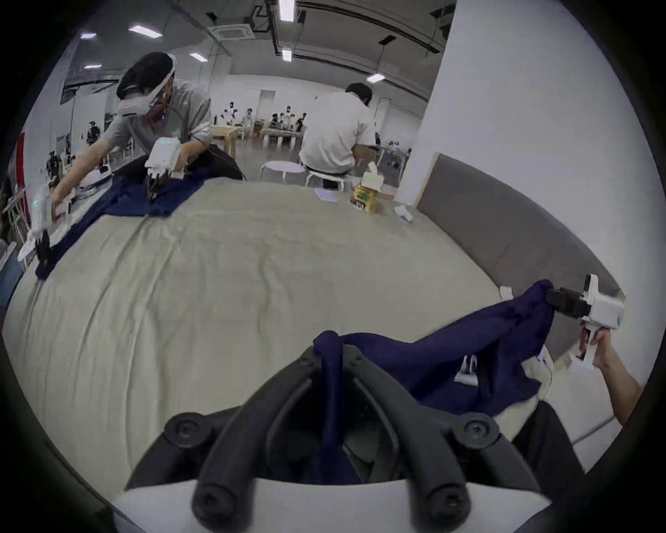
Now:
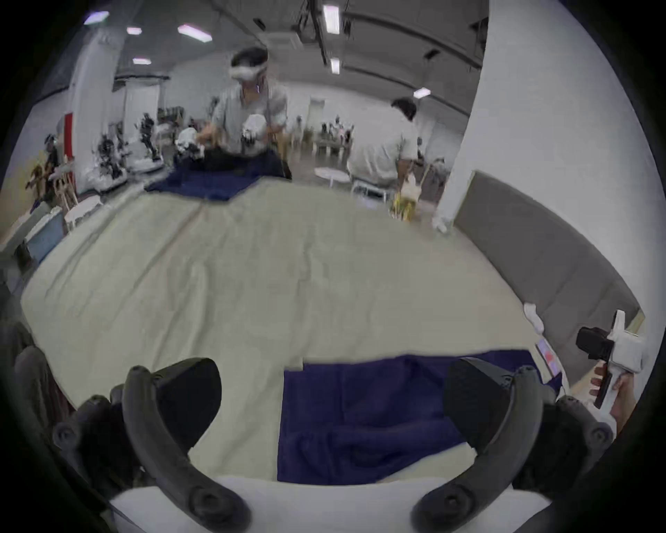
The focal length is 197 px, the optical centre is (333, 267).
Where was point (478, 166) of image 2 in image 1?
[440, 149]
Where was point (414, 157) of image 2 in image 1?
[372, 143]
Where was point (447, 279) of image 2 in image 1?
[421, 276]
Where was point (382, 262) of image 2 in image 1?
[349, 267]
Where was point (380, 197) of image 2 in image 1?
[336, 186]
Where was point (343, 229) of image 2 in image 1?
[302, 232]
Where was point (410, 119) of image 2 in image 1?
[366, 104]
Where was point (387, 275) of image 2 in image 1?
[357, 283]
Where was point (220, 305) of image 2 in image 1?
[174, 356]
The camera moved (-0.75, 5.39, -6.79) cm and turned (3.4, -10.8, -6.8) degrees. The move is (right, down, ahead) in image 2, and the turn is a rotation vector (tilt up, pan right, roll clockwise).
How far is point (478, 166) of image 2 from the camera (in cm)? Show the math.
Same point in image 1: (440, 149)
Lens distortion: too large to triangulate
Estimated depth ~ 100.9 cm
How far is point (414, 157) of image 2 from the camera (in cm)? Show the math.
Same point in image 1: (372, 143)
Lens distortion: too large to triangulate
Estimated depth ~ 117.7 cm
